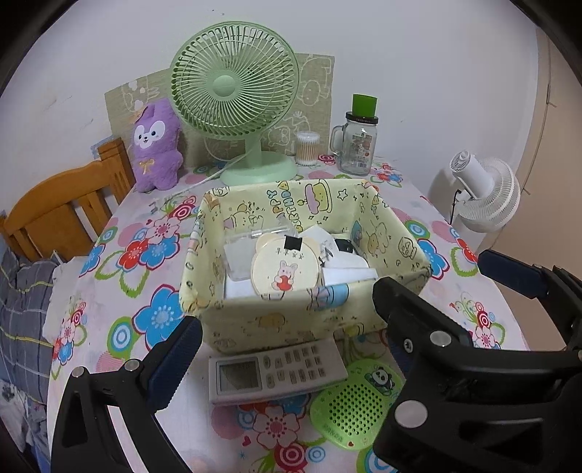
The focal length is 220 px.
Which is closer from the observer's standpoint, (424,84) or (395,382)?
(395,382)

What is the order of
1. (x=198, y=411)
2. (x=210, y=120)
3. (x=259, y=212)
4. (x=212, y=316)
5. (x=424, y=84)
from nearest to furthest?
(x=212, y=316)
(x=198, y=411)
(x=259, y=212)
(x=210, y=120)
(x=424, y=84)

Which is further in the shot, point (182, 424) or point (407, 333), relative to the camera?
point (182, 424)

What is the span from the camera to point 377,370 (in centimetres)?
18.4

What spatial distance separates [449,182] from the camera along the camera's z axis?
0.711m

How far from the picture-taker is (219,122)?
29.8 cm

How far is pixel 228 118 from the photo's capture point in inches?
11.48

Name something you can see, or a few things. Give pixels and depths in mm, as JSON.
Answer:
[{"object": "purple plush toy", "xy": [156, 146], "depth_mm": 379}, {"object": "yellow cartoon-print fabric box", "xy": [291, 316], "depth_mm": 147}, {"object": "grey remote control", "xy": [276, 371], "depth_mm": 171}, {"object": "green perforated panda disc", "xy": [350, 408], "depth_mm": 160}, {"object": "cotton-swab tub", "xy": [308, 147], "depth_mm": 476}, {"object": "green cap", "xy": [364, 106], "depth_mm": 368}]

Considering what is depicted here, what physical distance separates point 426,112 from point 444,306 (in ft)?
2.025

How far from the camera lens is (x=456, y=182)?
713 mm

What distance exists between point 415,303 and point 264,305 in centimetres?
9.0

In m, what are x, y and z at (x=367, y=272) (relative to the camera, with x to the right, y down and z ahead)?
(0.072, 0.018, 0.208)

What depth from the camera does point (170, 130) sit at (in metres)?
0.383

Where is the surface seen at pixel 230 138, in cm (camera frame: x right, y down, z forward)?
(-11.0, -20.2, 34.3)

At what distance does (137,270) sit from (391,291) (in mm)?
334

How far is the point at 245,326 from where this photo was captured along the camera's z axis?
6.00 inches

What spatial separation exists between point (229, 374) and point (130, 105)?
62.5 cm

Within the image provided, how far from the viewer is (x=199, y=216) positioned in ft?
0.652
